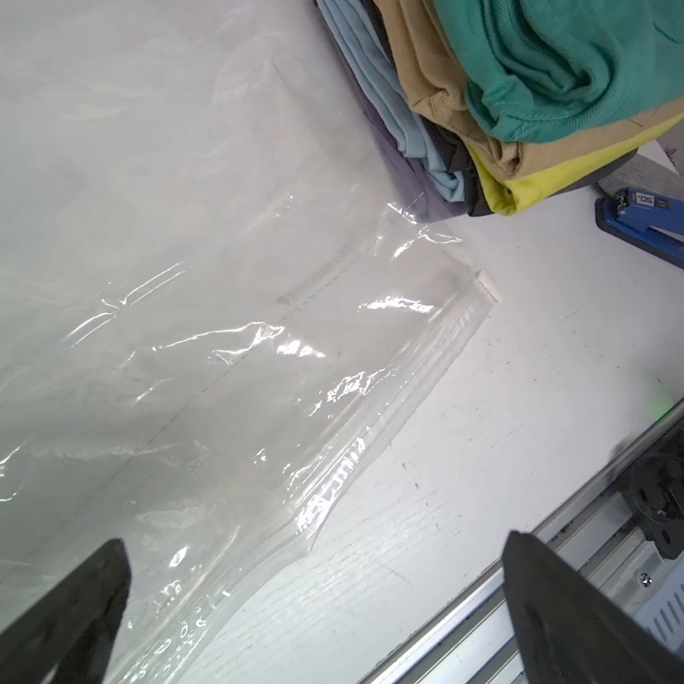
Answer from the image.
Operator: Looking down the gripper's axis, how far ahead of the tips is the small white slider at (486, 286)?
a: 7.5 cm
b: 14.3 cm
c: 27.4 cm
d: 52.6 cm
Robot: c: 27.4 cm
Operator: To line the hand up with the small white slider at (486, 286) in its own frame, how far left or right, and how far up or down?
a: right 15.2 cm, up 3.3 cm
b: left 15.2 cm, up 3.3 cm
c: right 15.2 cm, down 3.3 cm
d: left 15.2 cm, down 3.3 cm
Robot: c: right 15.2 cm, down 3.3 cm
